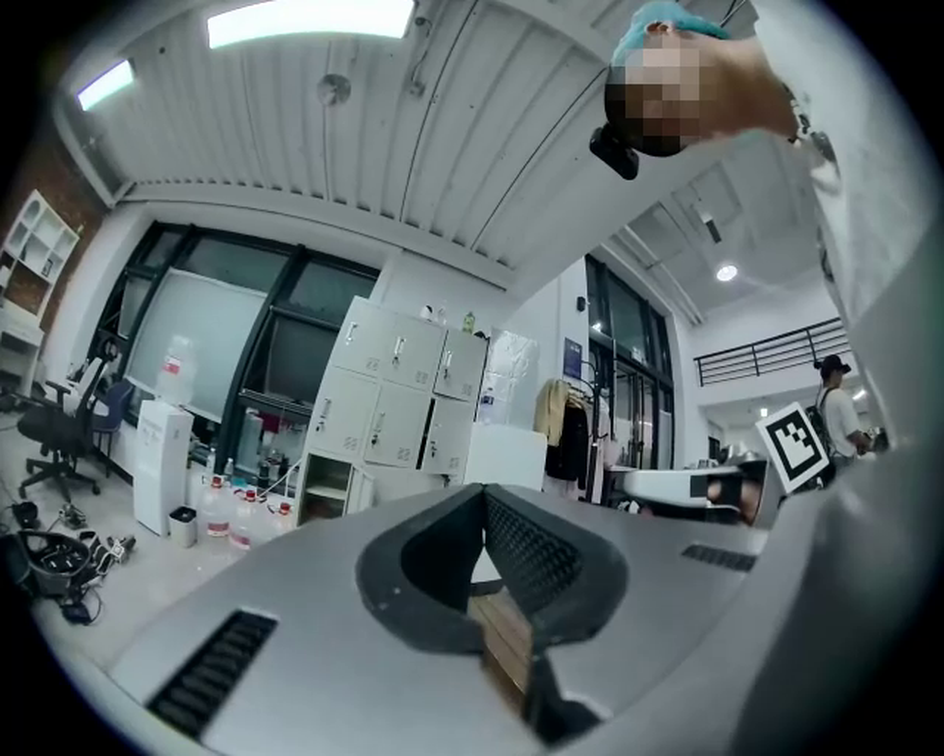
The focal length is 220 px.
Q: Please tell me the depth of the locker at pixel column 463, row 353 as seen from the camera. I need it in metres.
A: About 1.409 metres.
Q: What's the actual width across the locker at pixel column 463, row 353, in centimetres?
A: About 27.6 centimetres.
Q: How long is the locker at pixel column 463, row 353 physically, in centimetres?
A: About 42.5 centimetres.
